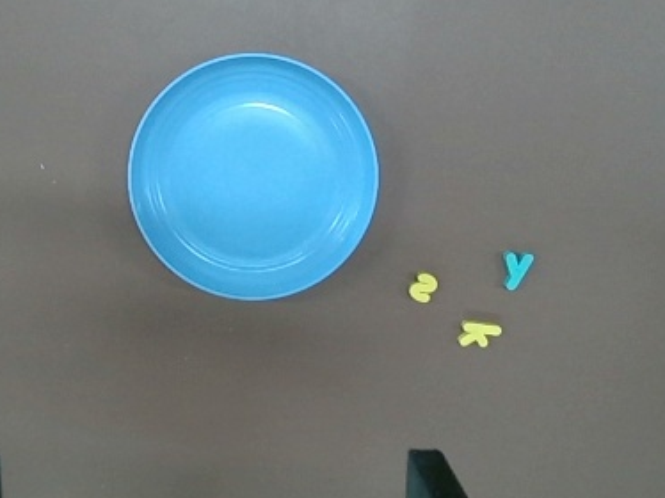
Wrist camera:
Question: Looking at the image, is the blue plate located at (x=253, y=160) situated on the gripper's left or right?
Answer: Right

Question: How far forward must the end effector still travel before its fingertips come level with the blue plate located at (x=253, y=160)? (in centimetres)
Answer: Roughly 40.5 centimetres

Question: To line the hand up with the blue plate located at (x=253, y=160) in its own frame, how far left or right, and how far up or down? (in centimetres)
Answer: Right 1.3 centimetres, up 6.3 centimetres

